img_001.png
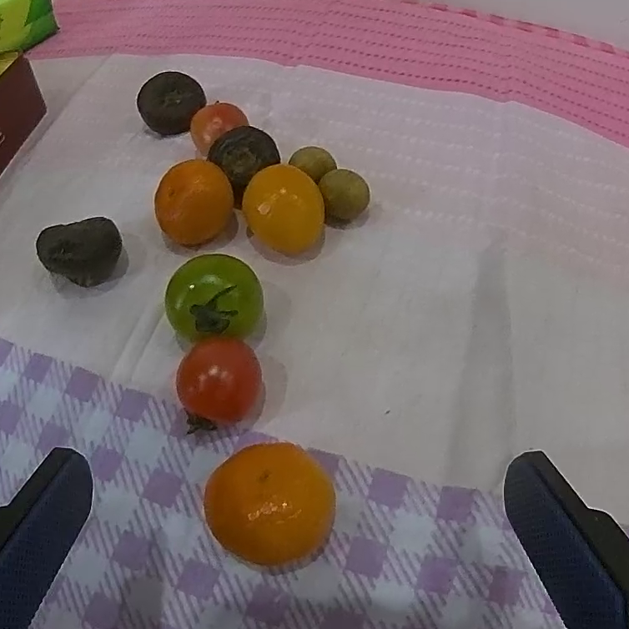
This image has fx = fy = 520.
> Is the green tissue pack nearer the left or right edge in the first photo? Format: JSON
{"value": "left"}
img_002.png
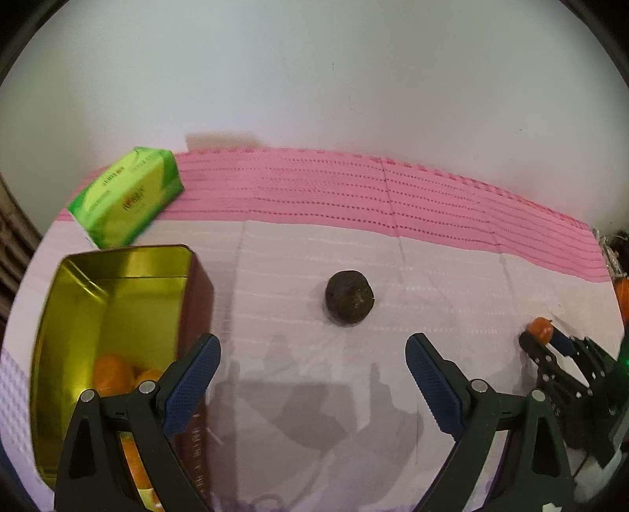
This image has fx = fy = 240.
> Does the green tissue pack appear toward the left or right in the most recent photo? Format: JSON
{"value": "left"}
